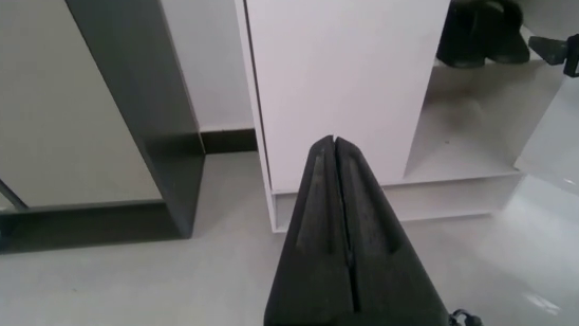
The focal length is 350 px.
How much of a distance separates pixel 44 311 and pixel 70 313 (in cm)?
4.0

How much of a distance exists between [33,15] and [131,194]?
0.862 ft

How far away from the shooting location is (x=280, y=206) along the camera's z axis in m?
0.601

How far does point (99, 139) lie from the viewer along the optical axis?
44.0cm

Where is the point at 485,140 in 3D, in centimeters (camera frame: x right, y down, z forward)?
(34.3, -4.0, 58.2)

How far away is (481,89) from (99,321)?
76.0 centimetres

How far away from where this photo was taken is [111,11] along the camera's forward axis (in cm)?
39.2

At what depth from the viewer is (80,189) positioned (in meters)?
0.505

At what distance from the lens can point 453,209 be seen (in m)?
0.603

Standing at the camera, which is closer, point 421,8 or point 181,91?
point 421,8

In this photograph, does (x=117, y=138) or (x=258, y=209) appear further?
(x=258, y=209)

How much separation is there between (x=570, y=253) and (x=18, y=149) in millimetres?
854

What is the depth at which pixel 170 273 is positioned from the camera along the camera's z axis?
576mm

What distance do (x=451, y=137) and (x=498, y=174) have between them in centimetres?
10.0

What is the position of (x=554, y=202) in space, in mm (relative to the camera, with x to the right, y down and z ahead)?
(515, 77, 638)

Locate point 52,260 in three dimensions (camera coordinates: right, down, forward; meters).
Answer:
(-0.402, 0.166, 0.600)

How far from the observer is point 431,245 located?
591 millimetres

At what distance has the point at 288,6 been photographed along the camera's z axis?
337 millimetres

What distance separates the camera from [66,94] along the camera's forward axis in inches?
15.39

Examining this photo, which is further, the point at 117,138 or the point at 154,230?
the point at 154,230

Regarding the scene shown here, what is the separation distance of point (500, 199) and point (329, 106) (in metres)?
0.389
